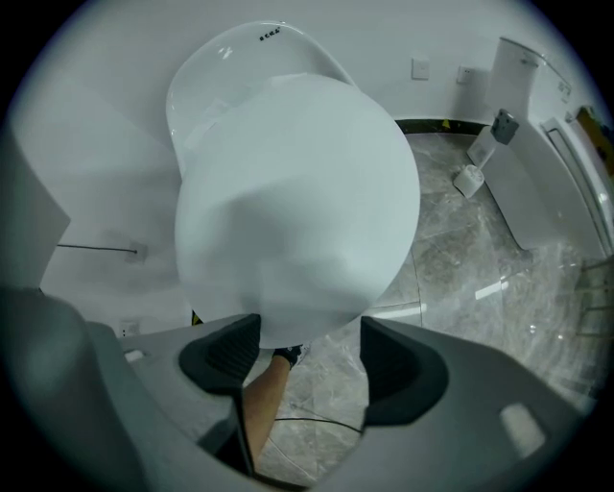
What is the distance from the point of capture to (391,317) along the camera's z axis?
0.420 m

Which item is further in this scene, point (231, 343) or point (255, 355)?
point (255, 355)

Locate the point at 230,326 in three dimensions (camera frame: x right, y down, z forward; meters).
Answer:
(-0.040, 0.043, 0.065)

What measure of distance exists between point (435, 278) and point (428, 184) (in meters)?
0.398

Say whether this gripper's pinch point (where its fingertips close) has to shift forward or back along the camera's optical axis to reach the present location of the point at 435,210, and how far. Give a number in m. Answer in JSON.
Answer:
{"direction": "forward", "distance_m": 0.354}

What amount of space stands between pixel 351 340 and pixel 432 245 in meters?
0.456

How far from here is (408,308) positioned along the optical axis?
410 mm

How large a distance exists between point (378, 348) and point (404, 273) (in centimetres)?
48.4

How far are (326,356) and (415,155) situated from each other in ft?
3.201

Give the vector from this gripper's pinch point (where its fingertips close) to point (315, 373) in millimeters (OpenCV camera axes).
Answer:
(36, 444, 347)

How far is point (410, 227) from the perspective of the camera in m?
0.105

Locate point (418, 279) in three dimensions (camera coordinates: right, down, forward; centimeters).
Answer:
(38.5, 11.8, 42.4)

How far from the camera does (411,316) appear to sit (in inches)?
15.75

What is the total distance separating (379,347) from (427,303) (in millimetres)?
516

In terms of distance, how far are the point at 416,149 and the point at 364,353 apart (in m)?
0.887

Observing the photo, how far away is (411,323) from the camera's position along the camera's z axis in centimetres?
39.4

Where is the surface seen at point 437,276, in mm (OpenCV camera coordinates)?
(459, 110, 404)

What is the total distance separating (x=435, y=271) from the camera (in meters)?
0.411

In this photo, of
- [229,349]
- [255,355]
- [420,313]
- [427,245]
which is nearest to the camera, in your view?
[229,349]

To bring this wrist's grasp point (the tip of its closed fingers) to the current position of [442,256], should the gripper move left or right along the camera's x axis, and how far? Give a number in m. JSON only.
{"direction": "right", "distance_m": 0.499}

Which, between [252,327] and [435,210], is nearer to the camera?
[252,327]

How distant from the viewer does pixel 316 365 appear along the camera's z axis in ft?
1.513

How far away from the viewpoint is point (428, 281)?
0.412 m

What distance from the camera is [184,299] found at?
583mm

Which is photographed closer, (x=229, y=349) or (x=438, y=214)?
(x=229, y=349)

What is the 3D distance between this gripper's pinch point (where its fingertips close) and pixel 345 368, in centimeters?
53.9

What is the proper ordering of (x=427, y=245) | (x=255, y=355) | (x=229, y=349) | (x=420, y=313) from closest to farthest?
(x=229, y=349) < (x=255, y=355) < (x=420, y=313) < (x=427, y=245)
